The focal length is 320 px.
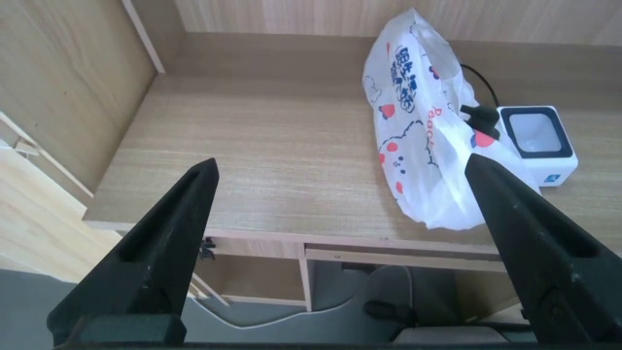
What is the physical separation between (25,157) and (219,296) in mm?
589

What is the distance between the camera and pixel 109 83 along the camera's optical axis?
45.5cm

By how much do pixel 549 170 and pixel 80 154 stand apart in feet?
1.998

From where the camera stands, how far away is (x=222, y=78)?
1.798 ft

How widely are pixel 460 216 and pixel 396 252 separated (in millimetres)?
147

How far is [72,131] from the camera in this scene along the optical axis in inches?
15.79

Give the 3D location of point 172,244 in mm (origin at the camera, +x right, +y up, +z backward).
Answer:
(-39, -18, -89)

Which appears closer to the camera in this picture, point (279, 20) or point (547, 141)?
point (547, 141)

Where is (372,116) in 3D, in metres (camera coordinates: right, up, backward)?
(0.098, 0.100, -0.500)

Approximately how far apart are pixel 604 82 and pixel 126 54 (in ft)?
2.621

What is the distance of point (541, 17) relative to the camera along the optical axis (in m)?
0.563

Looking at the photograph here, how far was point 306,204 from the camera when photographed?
16.09 inches

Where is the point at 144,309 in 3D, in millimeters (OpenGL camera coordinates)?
(-39, -30, -74)

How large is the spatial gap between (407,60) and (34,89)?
1.424ft

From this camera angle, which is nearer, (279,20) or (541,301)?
(541,301)

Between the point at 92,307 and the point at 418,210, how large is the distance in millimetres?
333

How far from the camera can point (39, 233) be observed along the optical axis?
0.568 meters

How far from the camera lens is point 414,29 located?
42.9 cm

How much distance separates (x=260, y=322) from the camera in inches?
35.81

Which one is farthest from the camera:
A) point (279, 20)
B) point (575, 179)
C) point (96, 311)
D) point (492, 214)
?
point (279, 20)

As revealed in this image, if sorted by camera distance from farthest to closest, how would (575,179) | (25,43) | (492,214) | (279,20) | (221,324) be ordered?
(221,324) > (279,20) > (575,179) > (25,43) > (492,214)

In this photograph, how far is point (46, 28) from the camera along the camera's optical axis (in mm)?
352

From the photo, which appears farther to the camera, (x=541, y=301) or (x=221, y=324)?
(x=221, y=324)
